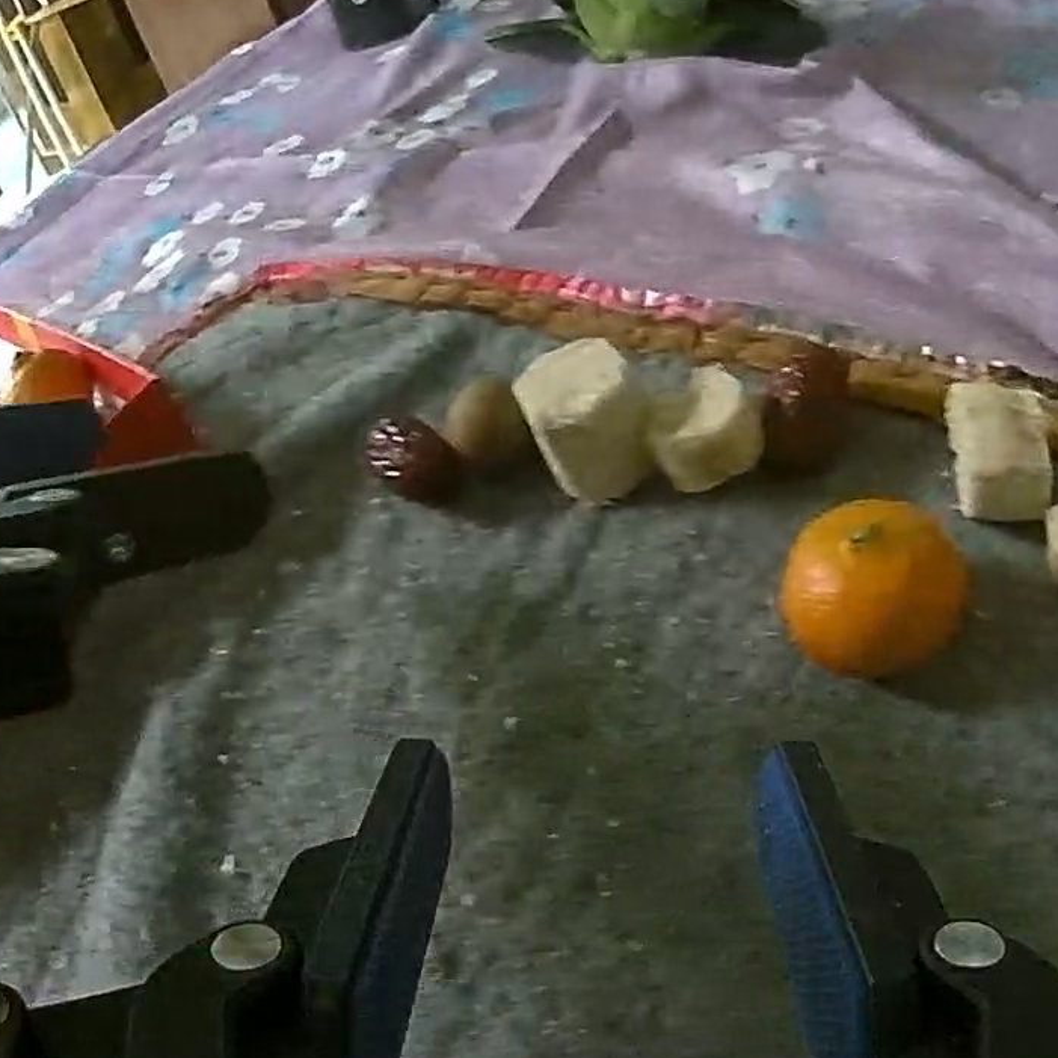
true width of the orange at 870,602 = 0.033 m
the orange at 870,602 z-depth = 0.153 m
